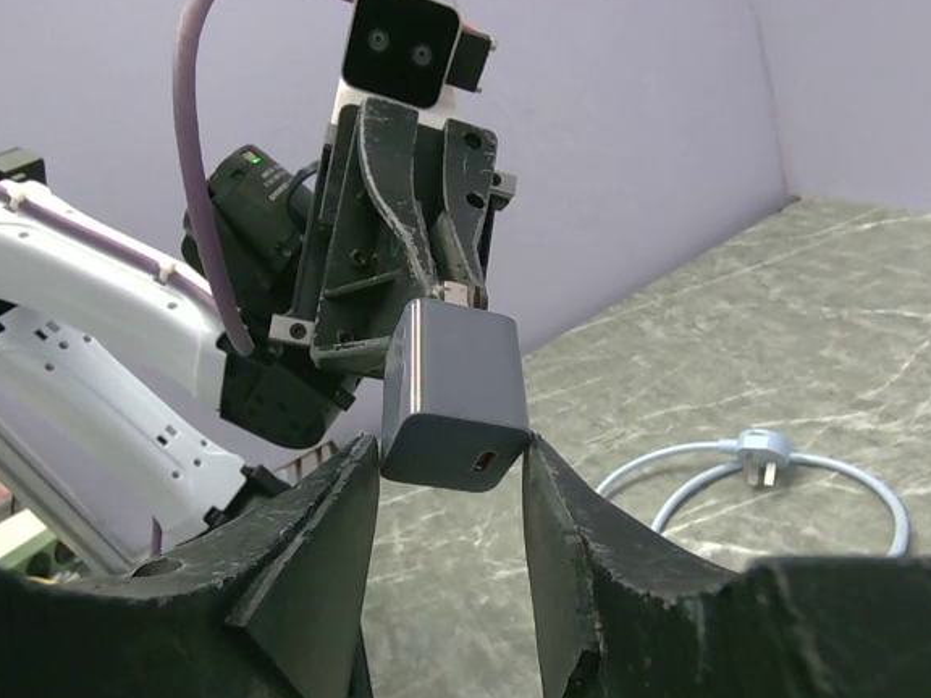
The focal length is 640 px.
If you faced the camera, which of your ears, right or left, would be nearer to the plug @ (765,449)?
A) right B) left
B
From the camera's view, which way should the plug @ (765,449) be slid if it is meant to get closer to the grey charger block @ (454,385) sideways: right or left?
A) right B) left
B
